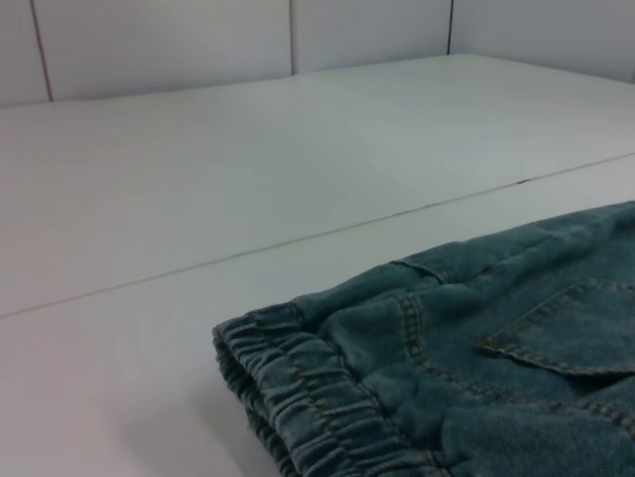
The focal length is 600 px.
Prompt: Could you tell me how far apart the waistband @ 309,398 and pixel 178,350 really are?
Response: 0.099 metres

Prompt: In this photo, does the waistband @ 309,398 lie less than 0.1 metres from the point the shot was taken from? Write 1 for yes and 0 for no.
Response: 0

Prompt: Camera-to-pixel 178,350 range?
Response: 0.335 metres

Prompt: Say how far pixel 523,257 is from pixel 71,168.
Response: 0.450 metres

Prompt: Distance, pixel 232,57 to pixel 612,41?
Response: 0.628 metres

Prompt: how much deeper in the frame is pixel 71,168 than pixel 523,257
Response: 0.241 metres

